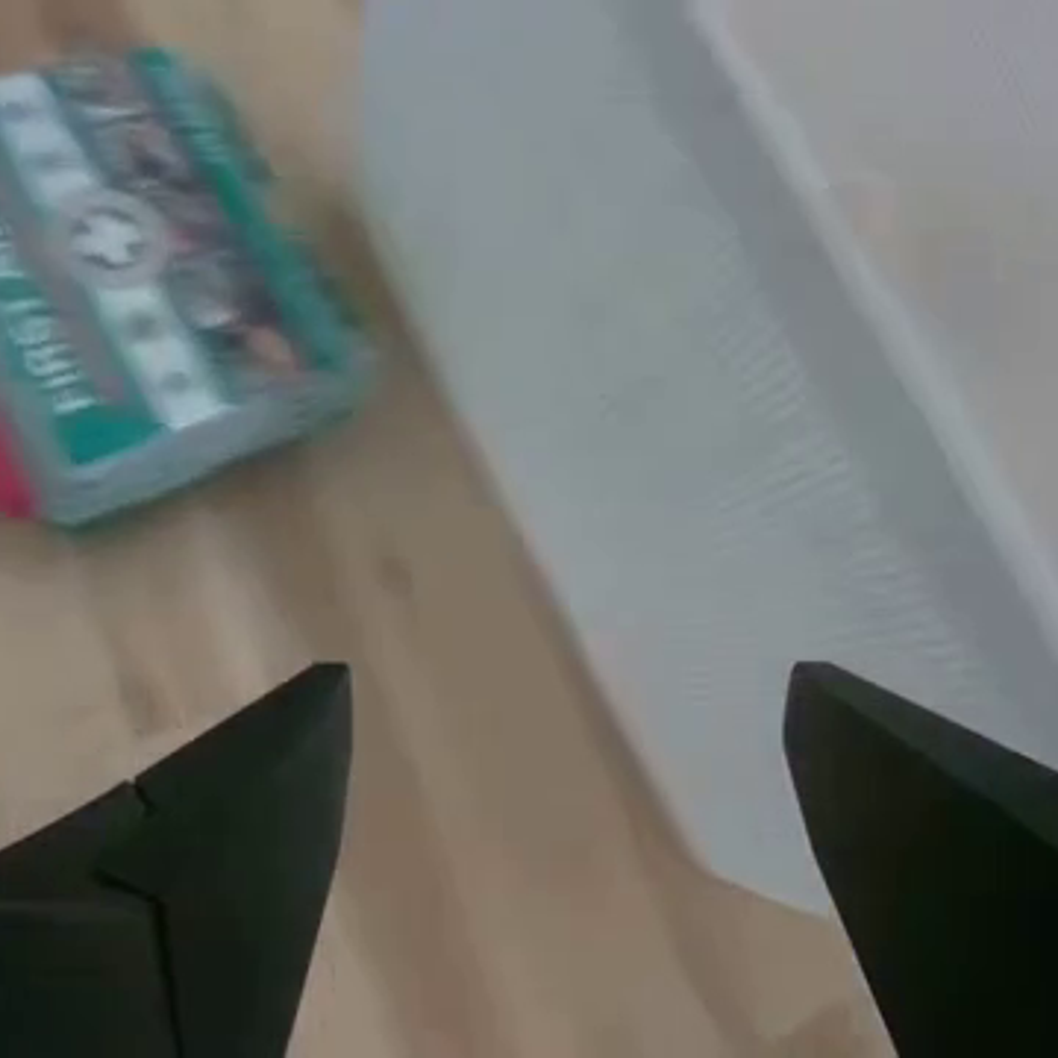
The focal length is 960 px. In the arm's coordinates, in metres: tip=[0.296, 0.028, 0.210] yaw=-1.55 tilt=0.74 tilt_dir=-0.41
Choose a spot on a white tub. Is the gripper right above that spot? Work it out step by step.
White tub: at (709, 468)
Where the gripper would land: (257, 787)
Error right in the picture ≈ 0.090 m
Error up in the picture ≈ 0.076 m
Picture right, in the arm's axes = (cos(yaw), sin(yaw)) = (cos(-1.55), sin(-1.55)) = (0.021, -1.000)
Picture up, in the arm's axes = (-sin(yaw), cos(yaw)) = (1.000, 0.021)
Move = error right × picture right + error up × picture up = 0.090 × (0.021, -1.000) + 0.076 × (1.000, 0.021) = (0.078, -0.088) m
Target = tip + move = (0.296, 0.028) + (0.078, -0.088) = (0.374, -0.060) m
Distance to move = √(0.078² + (-0.088)²) = 0.118 m
Lined up (within 0.02 m)? 0.118 ≥ 0.02, so no
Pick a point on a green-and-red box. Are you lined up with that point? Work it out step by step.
Green-and-red box: at (92, 283)
Where the gripper would land: (257, 787)
Error right in the picture ≈ -0.069 m
Error up in the picture ≈ 0.147 m
Picture right, in the arm's axes = (cos(yaw), sin(yaw)) = (cos(-1.55), sin(-1.55)) = (0.021, -1.000)
Picture up, in the arm's axes = (-sin(yaw), cos(yaw)) = (1.000, 0.021)
Move = error right × picture right + error up × picture up = -0.069 × (0.021, -1.000) + 0.147 × (1.000, 0.021) = (0.146, 0.072) m
Target = tip + move = (0.296, 0.028) + (0.146, 0.072) = (0.442, 0.100) m
Distance to move = √(0.146² + 0.072²) = 0.163 m
Lined up (within 0.02 m)? 0.163 ≥ 0.02, so no
